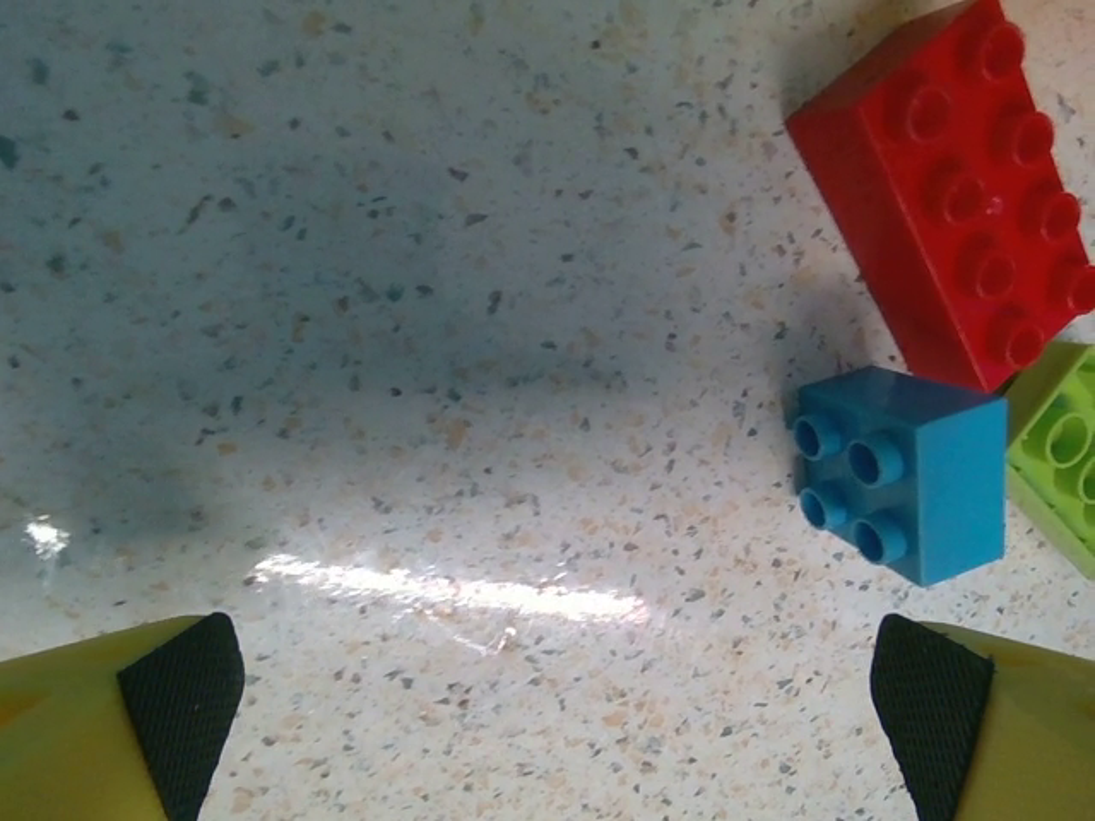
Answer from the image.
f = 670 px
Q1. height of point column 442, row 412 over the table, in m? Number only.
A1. 0.000

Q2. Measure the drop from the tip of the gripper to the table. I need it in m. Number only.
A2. 0.038

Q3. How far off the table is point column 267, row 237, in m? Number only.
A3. 0.000

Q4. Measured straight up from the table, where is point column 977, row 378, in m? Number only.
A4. 0.018

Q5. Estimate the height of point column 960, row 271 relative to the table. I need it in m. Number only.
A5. 0.019

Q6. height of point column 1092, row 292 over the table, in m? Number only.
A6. 0.022

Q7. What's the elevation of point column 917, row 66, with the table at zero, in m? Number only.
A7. 0.019

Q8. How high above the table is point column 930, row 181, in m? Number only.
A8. 0.019

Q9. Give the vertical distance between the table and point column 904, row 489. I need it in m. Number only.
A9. 0.028

